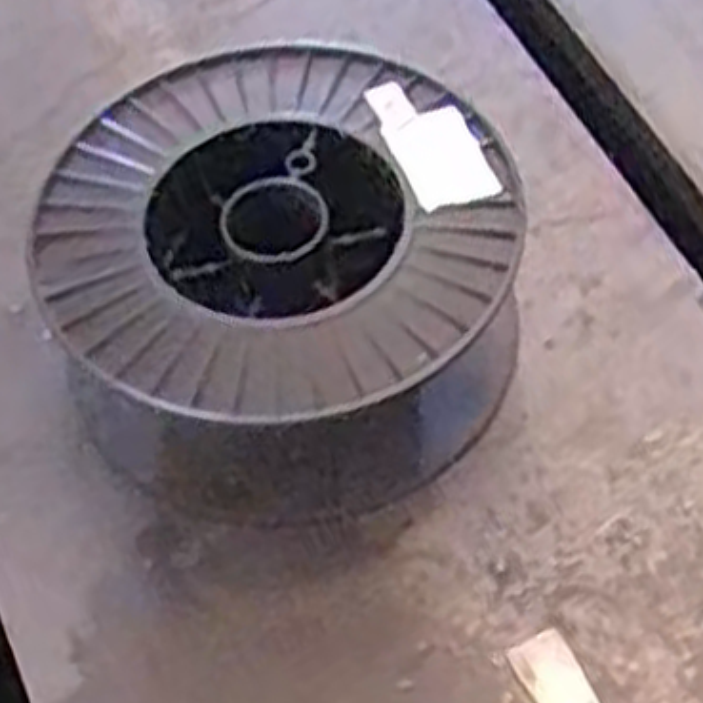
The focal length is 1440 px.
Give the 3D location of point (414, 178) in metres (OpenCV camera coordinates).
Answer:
(0.033, -0.092, 0.779)

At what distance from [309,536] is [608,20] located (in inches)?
17.90

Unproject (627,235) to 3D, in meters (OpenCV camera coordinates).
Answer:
(0.168, -0.070, 0.888)

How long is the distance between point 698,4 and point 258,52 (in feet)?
1.21

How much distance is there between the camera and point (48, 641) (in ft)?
2.44

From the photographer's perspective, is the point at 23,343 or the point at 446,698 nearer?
the point at 446,698

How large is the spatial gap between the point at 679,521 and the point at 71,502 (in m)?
0.34

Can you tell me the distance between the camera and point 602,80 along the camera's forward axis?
0.96 meters

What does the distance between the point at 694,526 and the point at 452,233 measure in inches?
7.95

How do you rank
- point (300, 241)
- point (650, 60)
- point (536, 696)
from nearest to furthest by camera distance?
point (536, 696) → point (300, 241) → point (650, 60)

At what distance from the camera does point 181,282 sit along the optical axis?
75.4 centimetres

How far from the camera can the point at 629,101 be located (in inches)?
37.56

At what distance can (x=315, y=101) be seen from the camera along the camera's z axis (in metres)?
0.83

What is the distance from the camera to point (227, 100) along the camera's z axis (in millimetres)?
827

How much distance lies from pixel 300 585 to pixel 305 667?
0.04m

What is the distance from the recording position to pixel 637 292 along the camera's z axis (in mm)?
859

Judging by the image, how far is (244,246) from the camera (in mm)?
768

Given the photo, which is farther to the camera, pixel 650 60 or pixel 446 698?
pixel 650 60

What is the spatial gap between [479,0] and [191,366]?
0.42m

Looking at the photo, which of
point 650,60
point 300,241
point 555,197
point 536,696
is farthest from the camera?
point 650,60

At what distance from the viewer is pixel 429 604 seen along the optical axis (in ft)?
2.42

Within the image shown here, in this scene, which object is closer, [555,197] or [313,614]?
[313,614]

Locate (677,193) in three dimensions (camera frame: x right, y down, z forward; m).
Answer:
(0.202, -0.097, 0.908)
